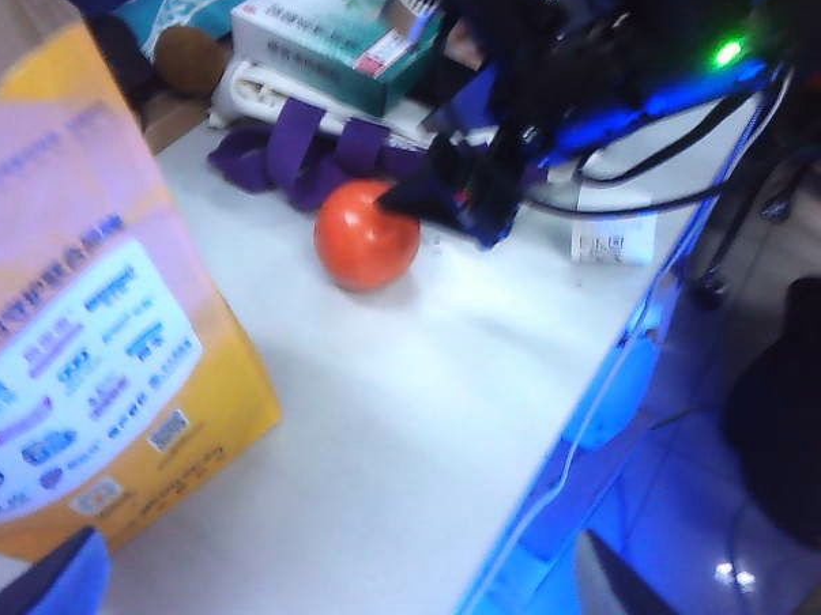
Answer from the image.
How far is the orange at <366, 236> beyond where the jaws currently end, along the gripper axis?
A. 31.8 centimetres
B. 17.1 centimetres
A
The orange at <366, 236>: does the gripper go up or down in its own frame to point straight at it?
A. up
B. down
B
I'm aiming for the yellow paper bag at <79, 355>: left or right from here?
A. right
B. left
B
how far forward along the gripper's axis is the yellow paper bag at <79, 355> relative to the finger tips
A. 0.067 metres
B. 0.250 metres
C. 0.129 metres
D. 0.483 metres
C
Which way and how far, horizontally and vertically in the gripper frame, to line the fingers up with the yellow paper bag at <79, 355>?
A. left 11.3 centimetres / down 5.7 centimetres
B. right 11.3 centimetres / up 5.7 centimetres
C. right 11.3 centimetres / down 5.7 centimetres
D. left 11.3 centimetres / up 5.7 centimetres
A
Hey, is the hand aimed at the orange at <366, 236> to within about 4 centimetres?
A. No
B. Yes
A
